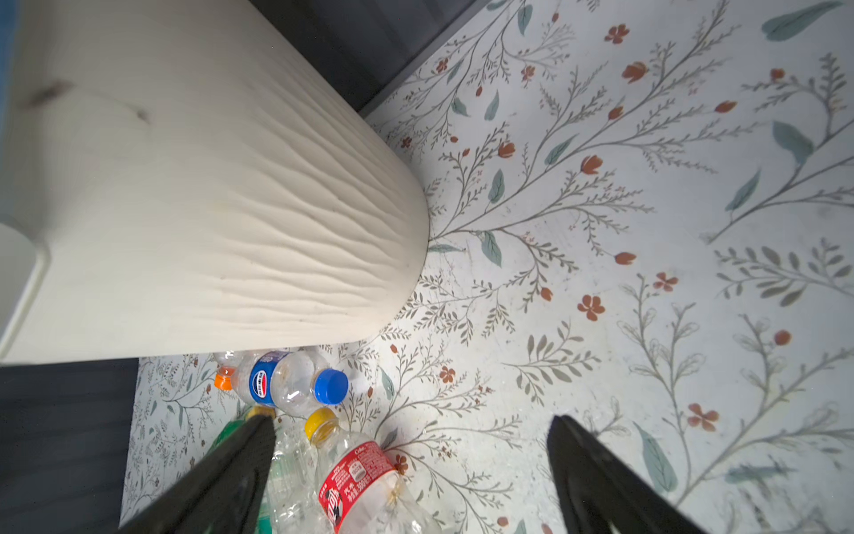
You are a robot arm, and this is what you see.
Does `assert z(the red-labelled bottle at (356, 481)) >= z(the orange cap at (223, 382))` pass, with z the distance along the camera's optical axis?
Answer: No
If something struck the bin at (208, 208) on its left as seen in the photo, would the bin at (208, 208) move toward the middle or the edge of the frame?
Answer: The middle
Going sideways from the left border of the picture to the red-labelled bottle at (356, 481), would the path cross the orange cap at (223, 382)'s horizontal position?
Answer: Yes
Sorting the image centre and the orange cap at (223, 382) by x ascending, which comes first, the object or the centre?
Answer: The object
